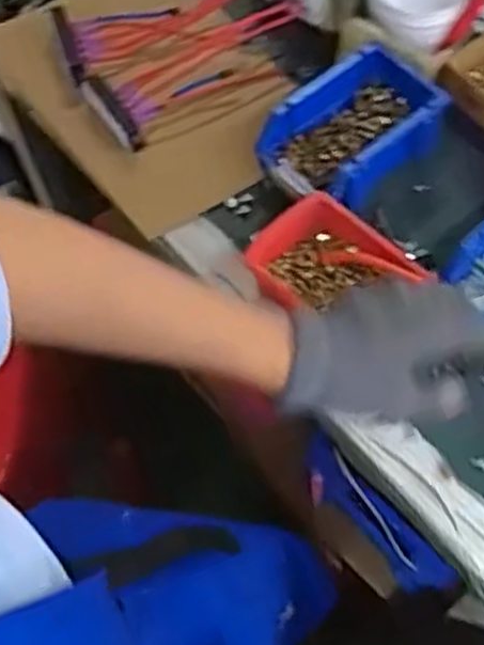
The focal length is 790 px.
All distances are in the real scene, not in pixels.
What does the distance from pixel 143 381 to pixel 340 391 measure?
619mm

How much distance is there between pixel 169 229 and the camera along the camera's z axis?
29.55 inches

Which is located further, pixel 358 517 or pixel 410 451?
pixel 358 517

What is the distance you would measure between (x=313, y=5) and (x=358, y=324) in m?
0.459

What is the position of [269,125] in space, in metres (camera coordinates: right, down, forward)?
(0.028, -0.179, 0.723)

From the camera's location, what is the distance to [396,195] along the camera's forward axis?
2.457ft

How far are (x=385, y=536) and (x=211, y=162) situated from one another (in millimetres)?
430

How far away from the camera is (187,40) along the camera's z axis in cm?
83.9

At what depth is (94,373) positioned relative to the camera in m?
1.057

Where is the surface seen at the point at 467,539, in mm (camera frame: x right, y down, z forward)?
(178, 171, 597)

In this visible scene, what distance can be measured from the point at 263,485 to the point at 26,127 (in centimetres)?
52.8

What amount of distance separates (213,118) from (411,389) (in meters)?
0.429

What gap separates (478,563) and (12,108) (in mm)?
648

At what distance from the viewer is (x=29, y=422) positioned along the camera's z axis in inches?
41.97

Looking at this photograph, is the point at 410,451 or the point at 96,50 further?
the point at 96,50

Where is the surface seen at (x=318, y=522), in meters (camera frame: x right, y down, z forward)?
(0.100, 0.252, 0.985)

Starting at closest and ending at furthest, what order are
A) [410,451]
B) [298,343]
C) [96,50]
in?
1. [298,343]
2. [410,451]
3. [96,50]

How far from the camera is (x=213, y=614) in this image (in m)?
0.518

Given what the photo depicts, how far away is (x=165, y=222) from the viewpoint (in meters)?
0.752

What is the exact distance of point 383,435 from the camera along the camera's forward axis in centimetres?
63.0

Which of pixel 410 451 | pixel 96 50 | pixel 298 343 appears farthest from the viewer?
pixel 96 50

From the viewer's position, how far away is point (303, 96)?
0.736 metres

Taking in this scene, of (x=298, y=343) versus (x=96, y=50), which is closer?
(x=298, y=343)
